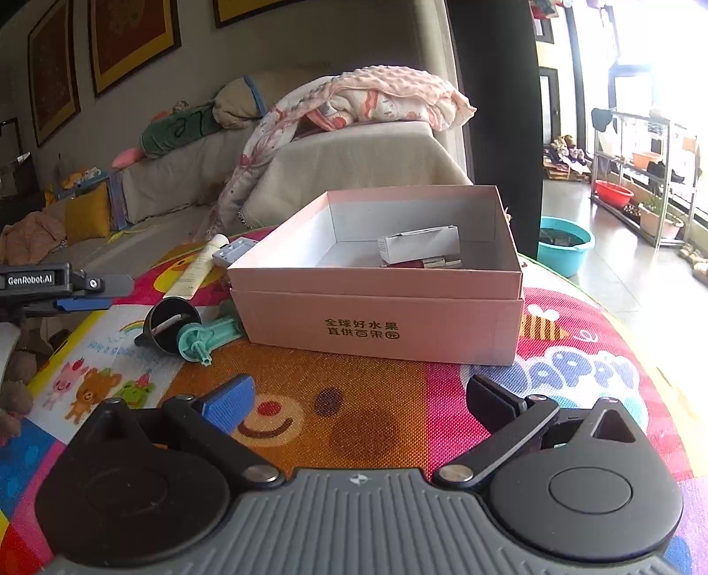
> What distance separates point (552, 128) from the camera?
2.77m
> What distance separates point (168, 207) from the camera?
1.22m
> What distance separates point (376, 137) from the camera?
0.44m
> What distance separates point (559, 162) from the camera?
2.63m
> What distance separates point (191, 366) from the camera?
0.24m
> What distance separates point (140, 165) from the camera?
1.15m
